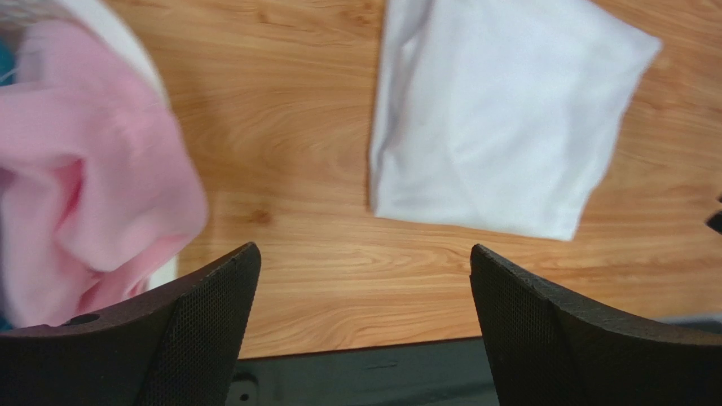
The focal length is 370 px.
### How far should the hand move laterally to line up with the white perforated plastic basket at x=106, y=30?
Left: 4.3 in.

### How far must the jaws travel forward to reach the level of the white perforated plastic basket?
Approximately 2.9 in.

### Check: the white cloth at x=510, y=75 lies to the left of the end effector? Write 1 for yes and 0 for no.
0

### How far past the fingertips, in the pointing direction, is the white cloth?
Approximately 7.8 in.

